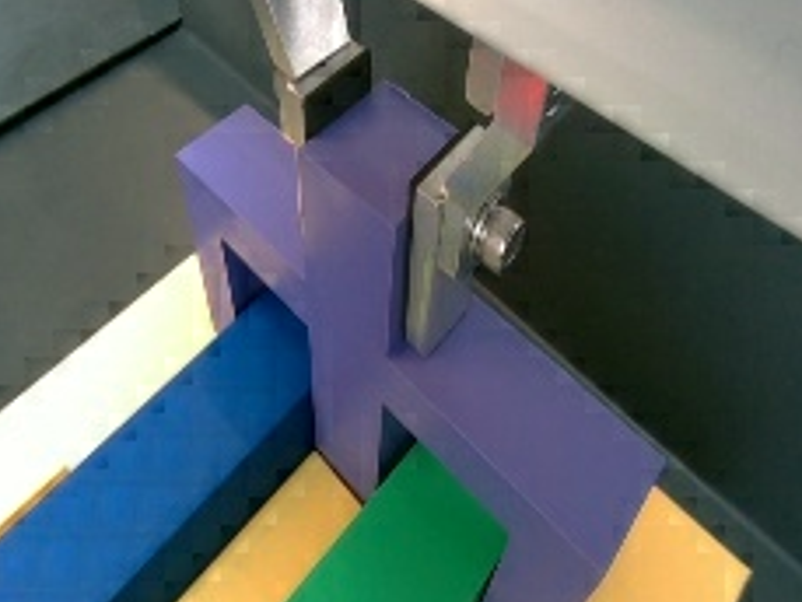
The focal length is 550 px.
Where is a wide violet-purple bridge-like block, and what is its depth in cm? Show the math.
Pixel: (320, 225)
Opposite edges: (242, 112), (608, 564)
Apparent size = sqrt((608 - 242)^2 + (564 - 112)^2) = 582 px
Physical size ≈ 15.5 cm
Distance from the camera = focal length * physical size / apparent size = 550 * 15.5 / 582 = 14.6 cm
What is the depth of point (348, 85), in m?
0.133
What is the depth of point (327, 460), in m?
0.204
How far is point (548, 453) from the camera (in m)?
0.132
